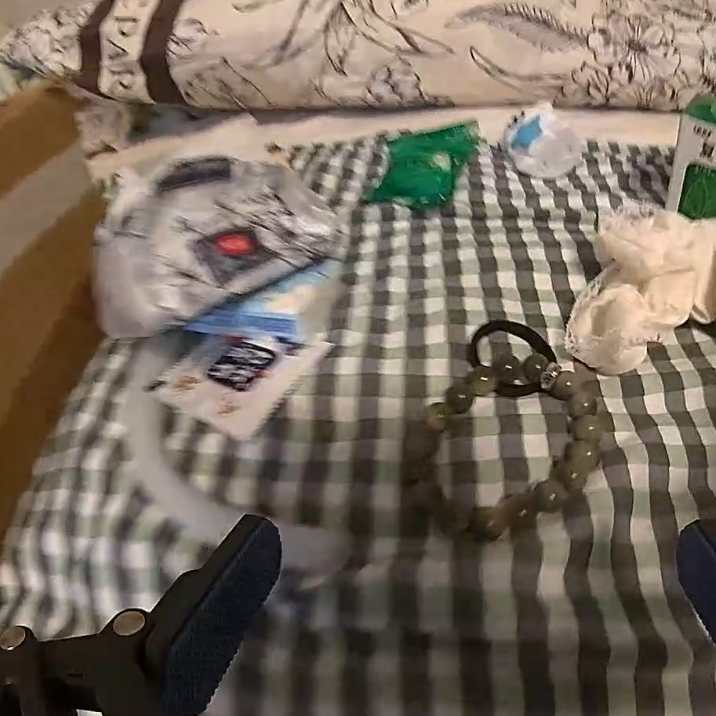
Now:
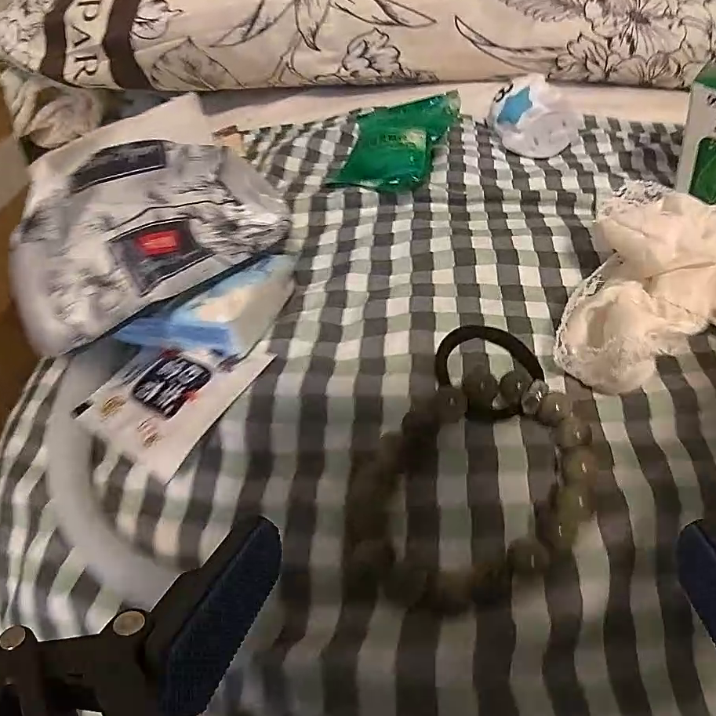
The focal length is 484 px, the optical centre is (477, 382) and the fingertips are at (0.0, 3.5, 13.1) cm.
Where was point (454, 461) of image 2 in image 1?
[487, 425]
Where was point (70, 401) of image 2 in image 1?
[144, 380]
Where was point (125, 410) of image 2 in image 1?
[200, 386]
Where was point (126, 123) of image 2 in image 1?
[190, 139]
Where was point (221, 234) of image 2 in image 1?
[283, 240]
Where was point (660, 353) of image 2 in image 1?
[651, 340]
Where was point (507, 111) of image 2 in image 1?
[519, 138]
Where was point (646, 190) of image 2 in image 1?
[640, 209]
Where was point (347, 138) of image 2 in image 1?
[377, 159]
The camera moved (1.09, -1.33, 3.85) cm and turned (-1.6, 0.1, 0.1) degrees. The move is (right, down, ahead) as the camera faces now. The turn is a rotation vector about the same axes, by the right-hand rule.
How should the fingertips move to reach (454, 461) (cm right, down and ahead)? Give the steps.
Match in image 1: (487, 425)
Lens distortion: small
With the camera's turn undone = (487, 425) rotated by (1.6, -0.1, -0.1) degrees = (486, 411)
Disparity in y = 411 - 461 = -50 px
Pixels from centre = 411 - 382 = 29 px
Depth = (focal length * move down - pixels from centre * move ahead) / disparity = (484 * (-1.33) - 29 * 3.85) / (-50) = (-643.72 - 111.65) / (-50) = -755.37 / (-50) = 15.1 cm
Right of the camera = (x - centre x) * depth / focal length = (454 - 477) * 15.1 / 484 = -0.7 cm
Down from the camera = (y - centre y) * depth / focal length = (461 - 382) * 15.1 / 484 = 2.5 cm
Offset = (right, down, depth) - fingertips = (-0.7, 2.5, 15.1) - (0.0, 3.5, 13.1) = (-0.7, -1.0, 2.0) cm
Between the fingers? no
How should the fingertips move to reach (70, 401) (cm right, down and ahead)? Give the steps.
Match in image 1: (144, 380)
Lens distortion: too large to triangulate
Estimated depth ≈ 14.3 cm
Right of the camera ≈ -16.4 cm
Down from the camera ≈ 0.7 cm
Offset = (right, down, depth) - fingertips = (-16.4, 0.7, 14.3) - (0.0, 3.5, 13.1) = (-16.4, -2.8, 1.2) cm
Between the fingers? no
